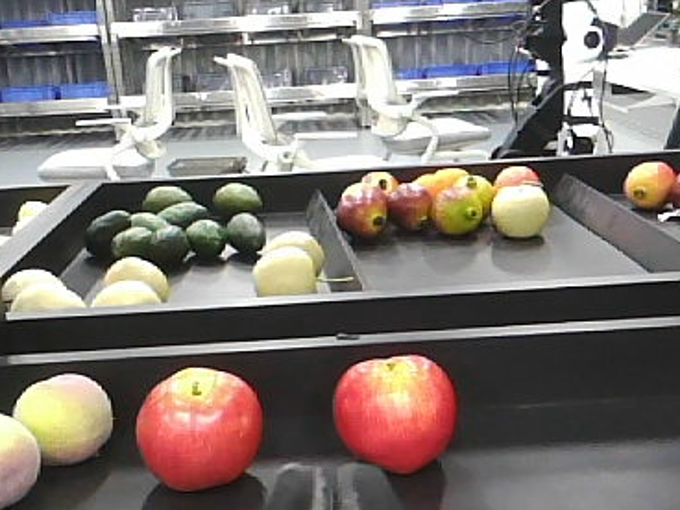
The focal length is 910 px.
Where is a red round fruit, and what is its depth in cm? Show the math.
Location: (198, 422)
Edge pixels: (135, 429), (261, 429)
Apparent size = 261 - 135 = 126 px
True size ≈ 9.5 cm
Depth = focal length * true size / apparent size = 910 * 9.5 / 126 = 68.6 cm
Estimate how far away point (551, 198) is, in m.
1.575
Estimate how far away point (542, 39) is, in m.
2.378
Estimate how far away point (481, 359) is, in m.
0.817
